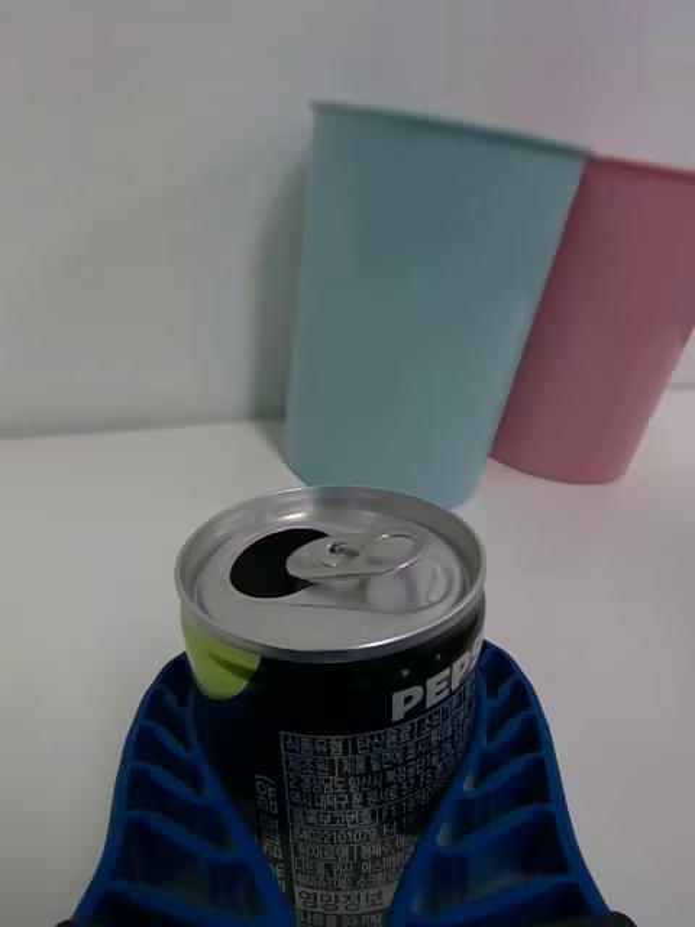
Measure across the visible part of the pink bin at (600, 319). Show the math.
Physical size ≈ 22.3 cm
Opposite edges: (562, 482), (665, 169)
Apparent size = √((665 - 562)² + (482 - 169)²) = 330 px
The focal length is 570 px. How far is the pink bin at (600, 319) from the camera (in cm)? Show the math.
Depth = focal length · physical size / apparent size = 570 · 22.3 / 330 = 38.5 cm
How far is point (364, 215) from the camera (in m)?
0.298
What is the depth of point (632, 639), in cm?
30.5
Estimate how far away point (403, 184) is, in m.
0.283
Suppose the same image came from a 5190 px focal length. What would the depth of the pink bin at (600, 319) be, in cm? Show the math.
Depth = focal length · physical size / apparent size = 5190 · 22.3 / 330 = 350.7 cm
